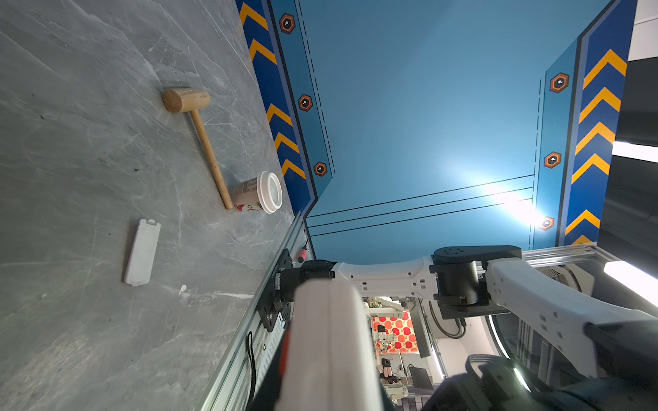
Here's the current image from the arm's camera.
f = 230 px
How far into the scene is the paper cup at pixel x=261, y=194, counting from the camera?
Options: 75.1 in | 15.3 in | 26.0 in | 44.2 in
15.3 in
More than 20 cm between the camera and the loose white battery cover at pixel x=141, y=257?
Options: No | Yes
Yes
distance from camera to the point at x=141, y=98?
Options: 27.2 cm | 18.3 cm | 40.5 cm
27.2 cm
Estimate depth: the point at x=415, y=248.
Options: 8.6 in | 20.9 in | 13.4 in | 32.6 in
32.6 in
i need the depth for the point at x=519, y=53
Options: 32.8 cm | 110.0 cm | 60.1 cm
60.1 cm
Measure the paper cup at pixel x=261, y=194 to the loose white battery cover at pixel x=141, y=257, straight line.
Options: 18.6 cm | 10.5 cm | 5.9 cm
18.6 cm
